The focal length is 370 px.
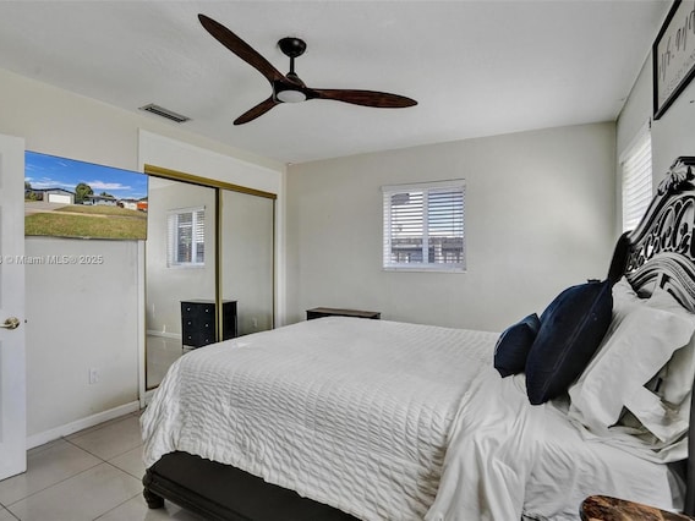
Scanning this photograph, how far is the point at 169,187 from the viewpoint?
11.9 ft

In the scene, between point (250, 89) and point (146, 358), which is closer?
point (250, 89)

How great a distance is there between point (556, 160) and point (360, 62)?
7.49 feet

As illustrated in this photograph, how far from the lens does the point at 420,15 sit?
1.94 meters

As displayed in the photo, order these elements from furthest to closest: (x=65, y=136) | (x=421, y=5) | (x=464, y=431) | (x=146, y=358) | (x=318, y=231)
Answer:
1. (x=318, y=231)
2. (x=146, y=358)
3. (x=65, y=136)
4. (x=421, y=5)
5. (x=464, y=431)

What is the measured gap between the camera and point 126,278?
3.17m

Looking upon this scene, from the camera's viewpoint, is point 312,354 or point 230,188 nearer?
point 312,354

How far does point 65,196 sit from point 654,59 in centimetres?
389

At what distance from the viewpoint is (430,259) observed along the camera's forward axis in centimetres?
423

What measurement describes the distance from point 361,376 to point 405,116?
2533 millimetres

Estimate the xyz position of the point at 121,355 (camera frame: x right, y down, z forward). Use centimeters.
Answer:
(-194, 82, 315)

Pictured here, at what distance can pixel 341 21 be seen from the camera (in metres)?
1.97

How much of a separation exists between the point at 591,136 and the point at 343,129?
229 cm

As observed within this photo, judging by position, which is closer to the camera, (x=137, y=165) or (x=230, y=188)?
(x=137, y=165)

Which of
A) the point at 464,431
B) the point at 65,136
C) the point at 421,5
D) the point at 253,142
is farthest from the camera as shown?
the point at 253,142

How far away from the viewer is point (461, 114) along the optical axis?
3.29m

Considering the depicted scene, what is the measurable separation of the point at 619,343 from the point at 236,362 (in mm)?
1531

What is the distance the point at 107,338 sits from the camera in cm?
305

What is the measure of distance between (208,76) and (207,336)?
8.75 feet

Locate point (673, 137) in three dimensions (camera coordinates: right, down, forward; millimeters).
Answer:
(1577, -595, 1848)

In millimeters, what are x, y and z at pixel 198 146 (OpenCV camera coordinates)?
(-1539, -1181, 3805)

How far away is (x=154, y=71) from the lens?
2.48 m

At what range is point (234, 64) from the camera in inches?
94.4
